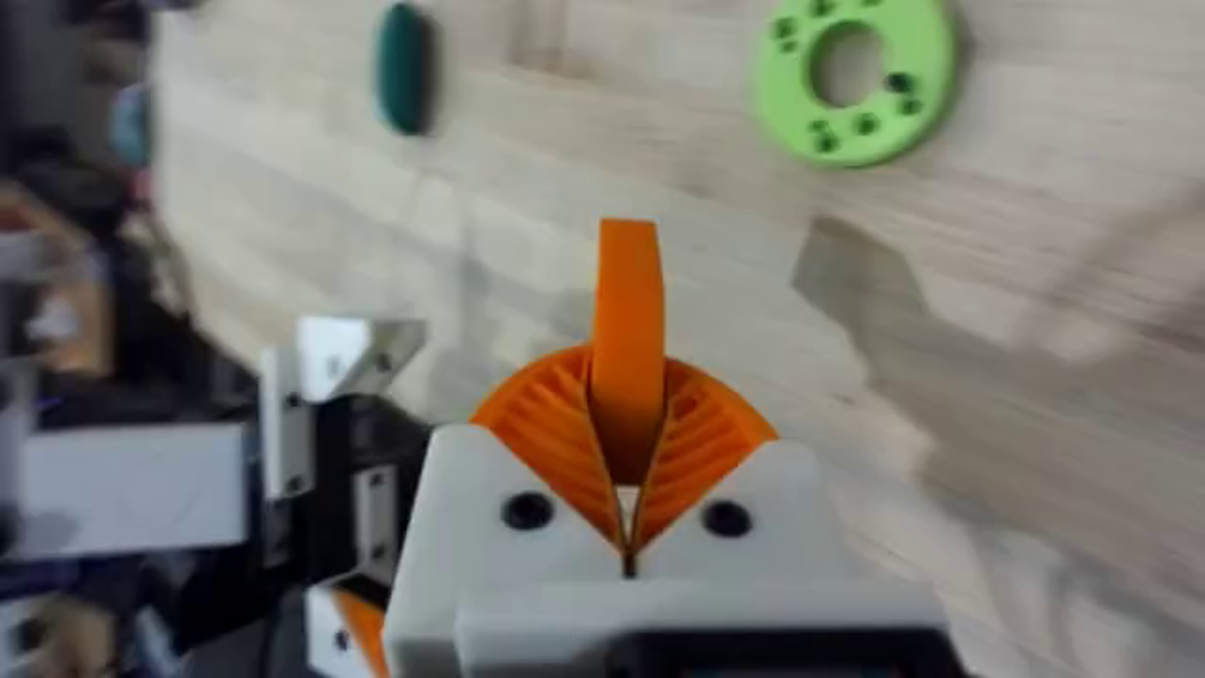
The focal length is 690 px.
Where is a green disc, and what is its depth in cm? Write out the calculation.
Position in the image: (855, 134)
Opposite edges: (759, 83), (953, 83)
Size in the image = 953 − 759 = 194 px
True size ≈ 8.5 cm
Depth = focal length × true size / size in the image = 690 × 8.5 / 194 = 30.2 cm
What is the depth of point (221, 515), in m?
0.325
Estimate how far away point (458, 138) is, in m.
0.491
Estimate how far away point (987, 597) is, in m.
0.313
